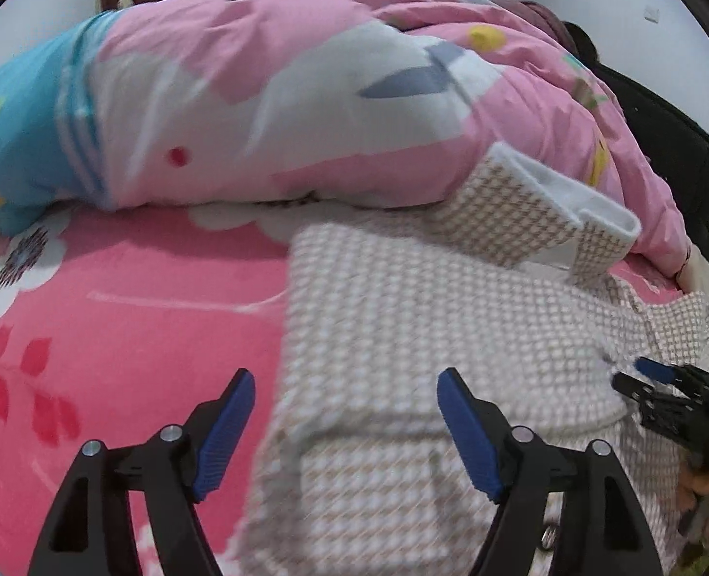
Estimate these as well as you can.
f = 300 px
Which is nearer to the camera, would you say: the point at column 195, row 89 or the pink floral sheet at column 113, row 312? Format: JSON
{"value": "point at column 195, row 89"}
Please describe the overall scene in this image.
A beige and white patterned garment with a collar is laid out on a bed with a pink floral sheet. A bunched-up pink, white and blue bedcover lies behind it. Two black gripper fingers with blue pads extend from the bottom of the view, and part of another similar gripper appears at the right.
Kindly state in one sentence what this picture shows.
The picture shows a patterned garment lying on a bed with colourful bedding, with black and blue gripper fingers in the foreground.
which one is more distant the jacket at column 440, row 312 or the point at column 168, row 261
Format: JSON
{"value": "point at column 168, row 261"}
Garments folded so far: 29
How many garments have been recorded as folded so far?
29 garments
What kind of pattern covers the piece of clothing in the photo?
A small beige and white check
